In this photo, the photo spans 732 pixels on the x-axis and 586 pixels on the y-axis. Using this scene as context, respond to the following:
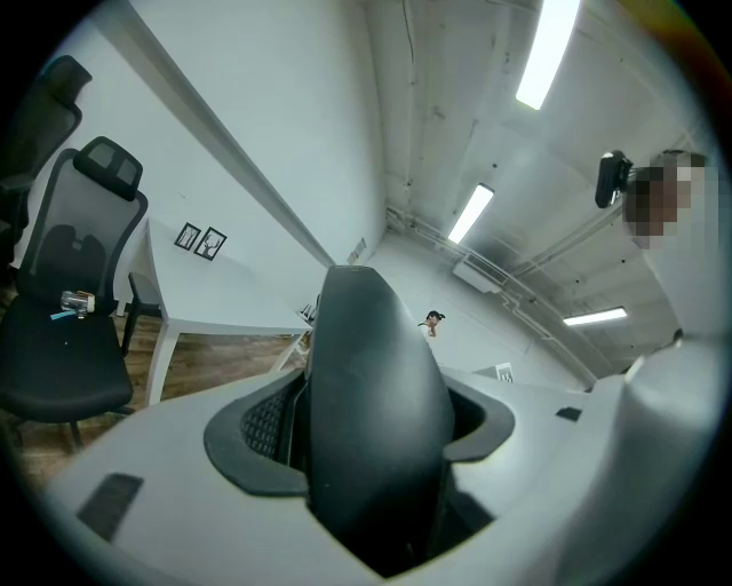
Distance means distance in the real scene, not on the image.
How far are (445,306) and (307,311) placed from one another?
278.2cm

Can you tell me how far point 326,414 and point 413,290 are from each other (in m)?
3.665

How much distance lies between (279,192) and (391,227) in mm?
2862

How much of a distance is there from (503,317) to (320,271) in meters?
3.918

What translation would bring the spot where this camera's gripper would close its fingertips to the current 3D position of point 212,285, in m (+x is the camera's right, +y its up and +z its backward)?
(-0.732, 0.072, -0.553)

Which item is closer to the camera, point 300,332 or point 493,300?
point 300,332

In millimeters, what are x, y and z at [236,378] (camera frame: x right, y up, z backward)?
(-1002, -695, -1075)

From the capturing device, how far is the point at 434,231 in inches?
116.41

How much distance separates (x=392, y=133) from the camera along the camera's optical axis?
1662 millimetres

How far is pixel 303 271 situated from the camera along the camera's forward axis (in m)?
2.369

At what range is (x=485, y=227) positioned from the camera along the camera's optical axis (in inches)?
91.06

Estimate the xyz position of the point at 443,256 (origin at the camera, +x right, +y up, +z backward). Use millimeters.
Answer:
(1743, 723, -3593)

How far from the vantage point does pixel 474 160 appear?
5.150 ft

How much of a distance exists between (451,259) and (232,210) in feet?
12.309

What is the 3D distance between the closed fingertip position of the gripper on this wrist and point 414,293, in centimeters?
360.9

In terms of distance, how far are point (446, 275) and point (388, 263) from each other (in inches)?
51.50

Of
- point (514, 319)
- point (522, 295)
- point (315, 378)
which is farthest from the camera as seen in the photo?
point (514, 319)

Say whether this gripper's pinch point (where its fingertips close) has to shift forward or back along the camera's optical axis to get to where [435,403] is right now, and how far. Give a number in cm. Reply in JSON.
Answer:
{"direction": "back", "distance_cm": 3.7}

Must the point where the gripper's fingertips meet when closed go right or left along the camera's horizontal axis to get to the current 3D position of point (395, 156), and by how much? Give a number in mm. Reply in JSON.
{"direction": "right", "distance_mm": 404}

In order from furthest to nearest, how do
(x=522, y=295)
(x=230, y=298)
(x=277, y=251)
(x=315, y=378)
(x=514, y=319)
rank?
(x=514, y=319) > (x=522, y=295) > (x=277, y=251) > (x=230, y=298) > (x=315, y=378)

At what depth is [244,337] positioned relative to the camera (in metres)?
1.608

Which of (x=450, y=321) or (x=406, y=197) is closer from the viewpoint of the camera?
(x=406, y=197)

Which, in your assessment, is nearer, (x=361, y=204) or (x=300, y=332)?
(x=300, y=332)

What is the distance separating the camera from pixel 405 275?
365.9 centimetres

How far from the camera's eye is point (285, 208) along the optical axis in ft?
4.963

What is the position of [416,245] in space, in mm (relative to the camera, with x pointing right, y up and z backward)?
(1183, 997, -3742)

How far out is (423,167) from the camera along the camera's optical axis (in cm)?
205.9
